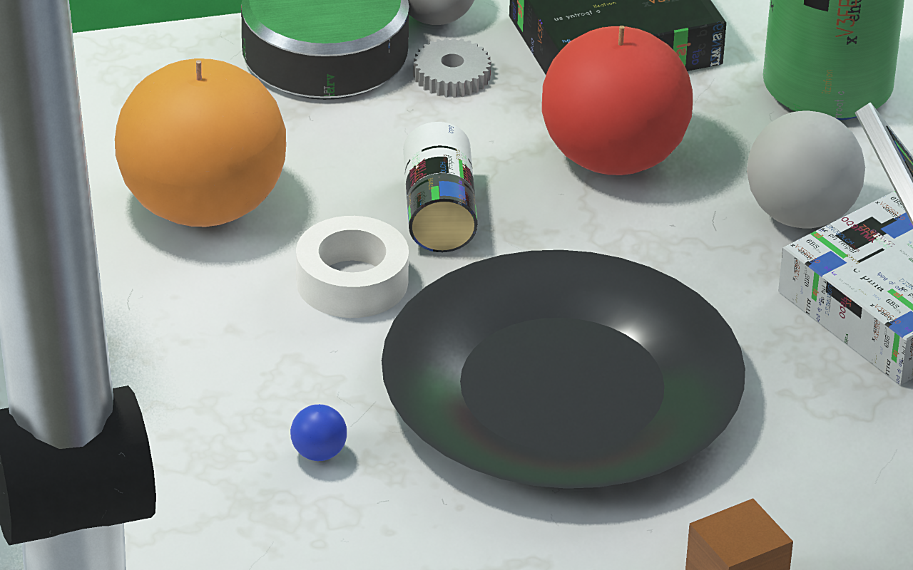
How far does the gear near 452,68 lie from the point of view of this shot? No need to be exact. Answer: ~186 cm
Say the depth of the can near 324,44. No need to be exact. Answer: ~183 cm
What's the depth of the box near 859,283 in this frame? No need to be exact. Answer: ~171 cm
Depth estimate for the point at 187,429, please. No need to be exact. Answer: ~166 cm
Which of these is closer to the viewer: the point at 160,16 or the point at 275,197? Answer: the point at 275,197
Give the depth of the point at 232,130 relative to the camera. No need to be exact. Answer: ~173 cm
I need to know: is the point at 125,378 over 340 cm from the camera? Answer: no
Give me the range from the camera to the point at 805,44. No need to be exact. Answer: ~182 cm
